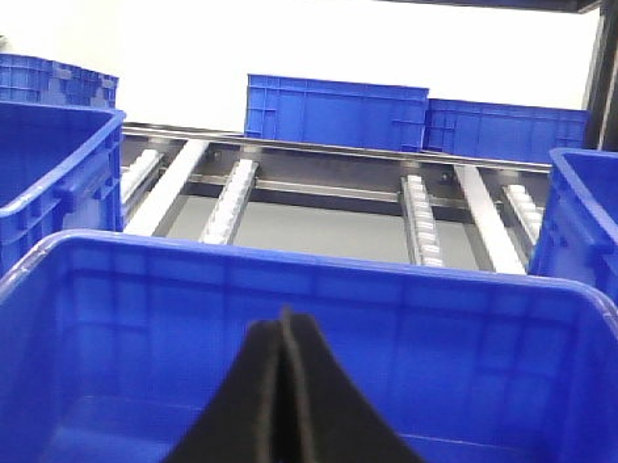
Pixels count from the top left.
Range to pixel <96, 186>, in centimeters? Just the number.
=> 70.0
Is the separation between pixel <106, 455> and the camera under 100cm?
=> yep
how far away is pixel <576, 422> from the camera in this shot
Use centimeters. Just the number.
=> 48.5
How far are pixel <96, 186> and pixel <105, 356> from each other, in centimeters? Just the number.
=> 22.9
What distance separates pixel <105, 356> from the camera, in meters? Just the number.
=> 0.543
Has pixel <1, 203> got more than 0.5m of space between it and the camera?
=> yep
